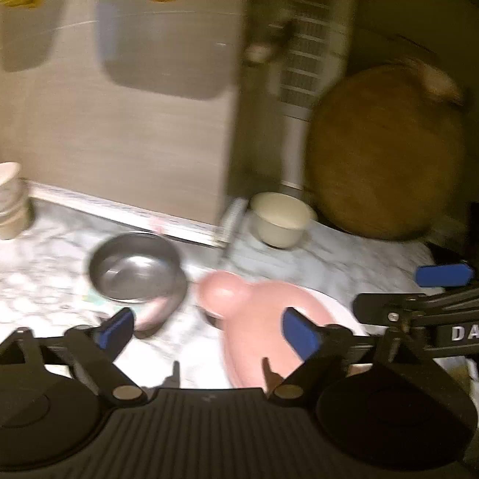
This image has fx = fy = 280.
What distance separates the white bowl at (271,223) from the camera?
That's 44.7 centimeters.

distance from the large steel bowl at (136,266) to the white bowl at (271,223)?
Around 22.6 centimeters, point to point.

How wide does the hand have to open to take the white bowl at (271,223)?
I'd estimate 11.2 centimeters.

